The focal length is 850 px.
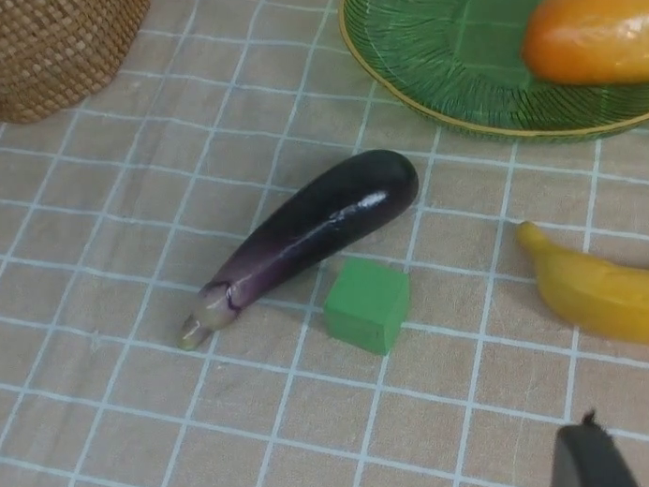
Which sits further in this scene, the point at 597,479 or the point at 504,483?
the point at 504,483

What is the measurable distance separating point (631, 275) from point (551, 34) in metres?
0.167

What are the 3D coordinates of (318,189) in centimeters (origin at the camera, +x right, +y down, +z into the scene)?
(-0.3, -3.0, 48.0)

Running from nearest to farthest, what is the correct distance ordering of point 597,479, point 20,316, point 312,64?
1. point 597,479
2. point 20,316
3. point 312,64

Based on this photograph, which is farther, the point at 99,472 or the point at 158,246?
the point at 158,246

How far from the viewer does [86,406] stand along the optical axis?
46.2 cm

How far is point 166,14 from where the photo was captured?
633 mm

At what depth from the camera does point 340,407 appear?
1.461 ft

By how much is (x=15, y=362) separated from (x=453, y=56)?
339 millimetres

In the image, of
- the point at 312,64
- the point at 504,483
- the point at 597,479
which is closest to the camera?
the point at 597,479

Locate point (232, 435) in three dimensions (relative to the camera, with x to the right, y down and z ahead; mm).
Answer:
(-48, 102, 444)

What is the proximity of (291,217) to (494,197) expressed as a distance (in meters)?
0.126

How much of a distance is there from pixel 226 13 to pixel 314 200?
0.217 meters

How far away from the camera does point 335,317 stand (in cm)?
44.5

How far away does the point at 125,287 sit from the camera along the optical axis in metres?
0.503

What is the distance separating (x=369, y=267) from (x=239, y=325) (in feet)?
0.281

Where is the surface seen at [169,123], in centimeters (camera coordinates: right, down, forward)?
(-10.3, -8.0, 57.3)

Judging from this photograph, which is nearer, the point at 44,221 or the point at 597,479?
the point at 597,479

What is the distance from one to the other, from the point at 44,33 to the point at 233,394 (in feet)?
0.838

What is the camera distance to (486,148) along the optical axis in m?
0.530

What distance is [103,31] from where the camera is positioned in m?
0.571

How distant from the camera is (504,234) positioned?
0.494 m

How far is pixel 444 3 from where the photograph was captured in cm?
60.4
